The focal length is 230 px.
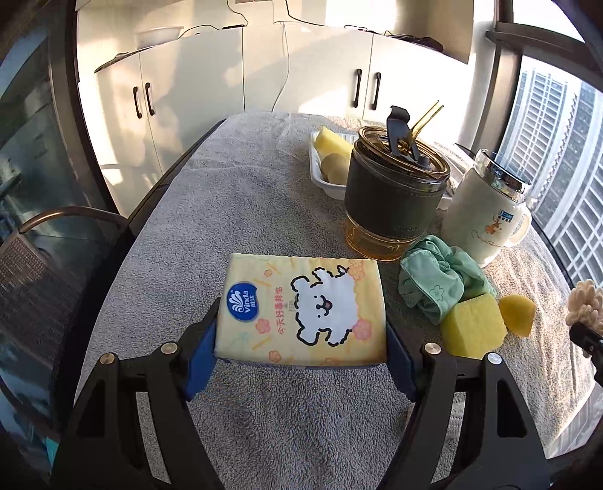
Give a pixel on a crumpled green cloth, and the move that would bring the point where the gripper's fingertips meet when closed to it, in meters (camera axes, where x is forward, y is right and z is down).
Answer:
(437, 287), offset (0.026, 0.108, 0.001)

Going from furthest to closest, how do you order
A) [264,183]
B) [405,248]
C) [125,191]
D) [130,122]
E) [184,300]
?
[125,191], [130,122], [264,183], [405,248], [184,300]

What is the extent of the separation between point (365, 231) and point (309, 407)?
150 mm

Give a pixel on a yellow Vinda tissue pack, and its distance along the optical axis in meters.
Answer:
(302,309), 0.095 meters

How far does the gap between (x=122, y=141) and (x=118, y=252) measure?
81.4 centimetres

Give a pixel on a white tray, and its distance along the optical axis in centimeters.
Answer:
[318,178], 26.7 centimeters

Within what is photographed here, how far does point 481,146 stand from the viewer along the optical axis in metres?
0.61

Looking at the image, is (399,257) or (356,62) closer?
(399,257)

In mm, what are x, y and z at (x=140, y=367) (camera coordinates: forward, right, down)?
(62, -58, 47)

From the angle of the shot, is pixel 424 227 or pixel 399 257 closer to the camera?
pixel 424 227

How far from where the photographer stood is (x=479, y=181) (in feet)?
0.59

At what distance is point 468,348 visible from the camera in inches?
5.09

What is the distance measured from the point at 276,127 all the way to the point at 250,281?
1.579ft

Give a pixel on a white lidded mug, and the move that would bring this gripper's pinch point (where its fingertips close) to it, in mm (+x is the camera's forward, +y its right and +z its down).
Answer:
[486, 211], offset (47, 189, -64)

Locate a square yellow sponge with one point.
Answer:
(473, 326)

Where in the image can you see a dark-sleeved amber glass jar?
[396, 196]

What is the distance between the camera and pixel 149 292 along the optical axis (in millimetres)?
185

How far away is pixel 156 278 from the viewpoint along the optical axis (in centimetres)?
19.5

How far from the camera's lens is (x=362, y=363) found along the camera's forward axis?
8.4cm

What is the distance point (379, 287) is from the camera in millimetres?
103

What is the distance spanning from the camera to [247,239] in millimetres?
238

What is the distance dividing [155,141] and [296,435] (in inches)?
37.88

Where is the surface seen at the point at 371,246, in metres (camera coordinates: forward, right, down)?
(0.210, 0.067, 0.005)
